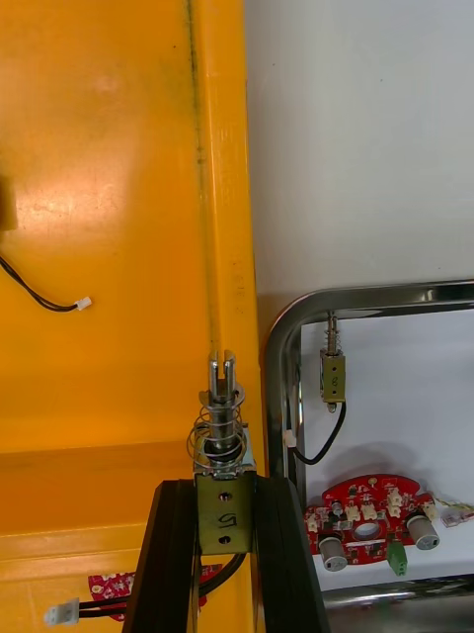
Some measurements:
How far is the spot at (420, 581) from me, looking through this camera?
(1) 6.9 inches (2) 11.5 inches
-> (2)
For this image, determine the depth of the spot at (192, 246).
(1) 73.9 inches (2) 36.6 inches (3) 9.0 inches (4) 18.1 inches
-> (3)
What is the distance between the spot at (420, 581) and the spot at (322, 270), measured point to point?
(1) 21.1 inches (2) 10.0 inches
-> (2)
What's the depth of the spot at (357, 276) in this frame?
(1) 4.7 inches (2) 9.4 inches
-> (2)
